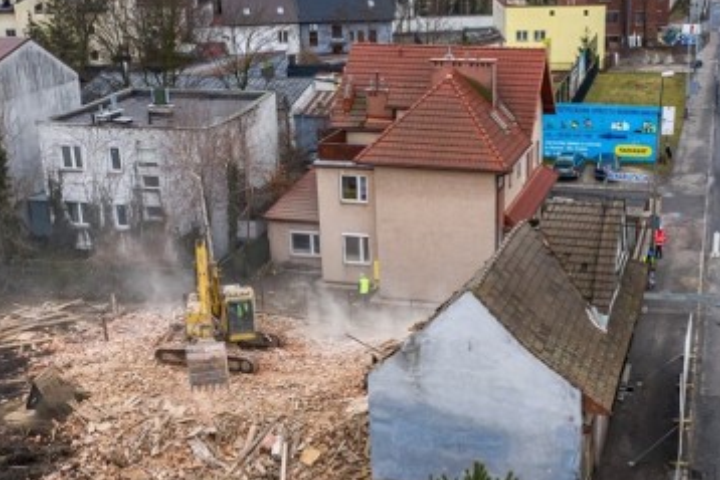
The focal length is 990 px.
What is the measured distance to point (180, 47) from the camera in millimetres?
64082

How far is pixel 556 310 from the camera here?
23.2 m

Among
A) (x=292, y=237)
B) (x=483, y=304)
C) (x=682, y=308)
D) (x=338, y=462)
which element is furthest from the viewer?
(x=292, y=237)

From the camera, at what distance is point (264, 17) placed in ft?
262

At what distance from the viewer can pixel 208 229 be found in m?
37.6

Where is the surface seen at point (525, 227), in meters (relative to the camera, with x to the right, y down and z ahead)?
(4.29, -0.32, 25.34)

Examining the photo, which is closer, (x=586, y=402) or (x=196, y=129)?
(x=586, y=402)

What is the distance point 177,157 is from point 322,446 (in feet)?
59.9

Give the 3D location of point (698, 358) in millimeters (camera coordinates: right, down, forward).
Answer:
(10495, 3685, 29746)

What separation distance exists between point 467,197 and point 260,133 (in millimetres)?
13976

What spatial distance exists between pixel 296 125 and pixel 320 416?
82.2ft

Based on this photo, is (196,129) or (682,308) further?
(196,129)

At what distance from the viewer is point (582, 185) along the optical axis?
45296mm

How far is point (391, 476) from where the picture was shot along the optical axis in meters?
22.7

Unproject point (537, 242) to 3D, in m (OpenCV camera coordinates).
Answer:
(4.59, 0.05, 25.23)

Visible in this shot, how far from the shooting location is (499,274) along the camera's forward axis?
22.1 meters

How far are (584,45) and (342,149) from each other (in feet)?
128

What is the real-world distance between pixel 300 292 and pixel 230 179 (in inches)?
246

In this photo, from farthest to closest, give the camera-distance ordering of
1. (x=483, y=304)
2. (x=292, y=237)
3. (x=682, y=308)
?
(x=292, y=237), (x=682, y=308), (x=483, y=304)

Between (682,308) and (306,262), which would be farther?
(306,262)

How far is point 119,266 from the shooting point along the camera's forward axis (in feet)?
131

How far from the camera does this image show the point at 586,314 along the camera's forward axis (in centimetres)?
2442

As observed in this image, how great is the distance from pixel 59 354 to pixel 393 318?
34.5 ft
